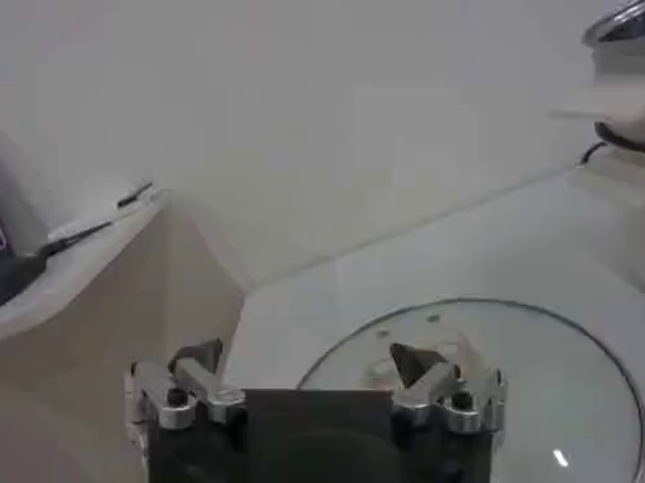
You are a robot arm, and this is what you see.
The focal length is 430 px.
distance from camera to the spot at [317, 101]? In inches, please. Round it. 25 inches
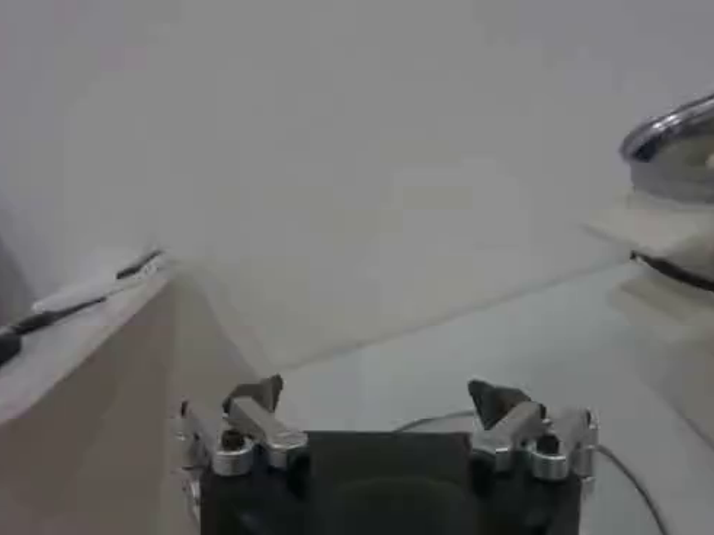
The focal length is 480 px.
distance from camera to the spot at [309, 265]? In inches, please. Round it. 27 inches
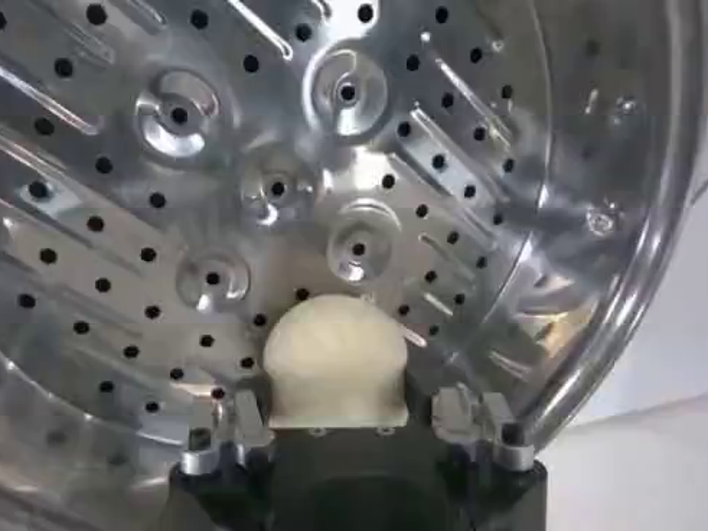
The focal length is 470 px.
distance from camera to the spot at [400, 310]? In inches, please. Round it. 10 inches
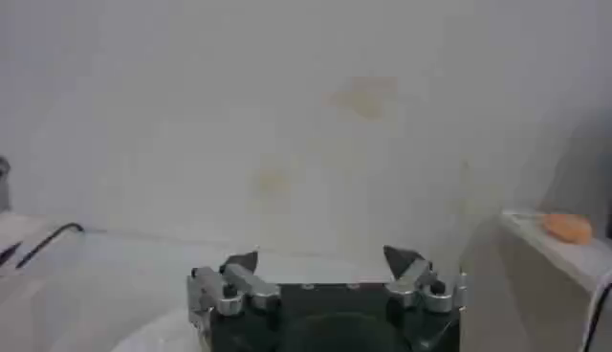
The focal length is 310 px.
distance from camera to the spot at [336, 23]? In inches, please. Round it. 20 inches
